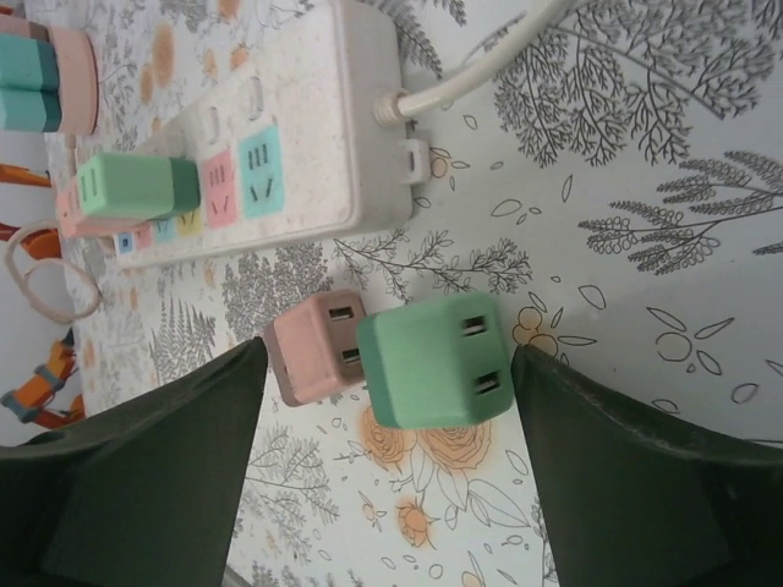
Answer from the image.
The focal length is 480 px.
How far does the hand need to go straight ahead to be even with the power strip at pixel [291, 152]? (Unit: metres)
Projected onto the approach axis, the distance from the fingertips to the power strip at pixel [291, 152] comes to 0.077 metres.

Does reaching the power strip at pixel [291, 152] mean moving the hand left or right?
To reach the power strip at pixel [291, 152], the hand has to go left.

